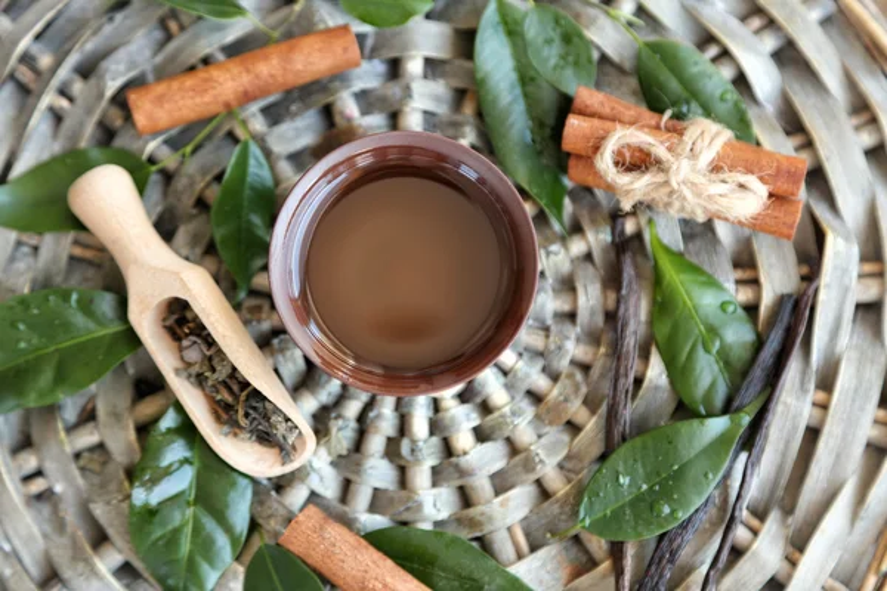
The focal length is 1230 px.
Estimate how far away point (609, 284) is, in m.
0.41
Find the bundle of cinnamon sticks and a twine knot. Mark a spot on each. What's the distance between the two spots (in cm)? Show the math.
Bundle of cinnamon sticks: pixel (668, 132), depth ≈ 39.5 cm
Twine knot: pixel (682, 175), depth ≈ 38.2 cm
Offset across the image ≈ 1.5 cm
Depth offset = 39.5 - 38.2 = 1.3 cm
Distance = sqrt(offset across the image^2 + depth offset^2) = sqrt(1.5^2 + 1.3^2) = 2.0 cm
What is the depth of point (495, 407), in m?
0.41
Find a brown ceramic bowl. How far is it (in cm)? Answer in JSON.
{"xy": [334, 188], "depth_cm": 41.0}
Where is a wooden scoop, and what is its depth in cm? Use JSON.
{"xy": [198, 288], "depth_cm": 38.5}
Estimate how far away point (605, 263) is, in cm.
41.1
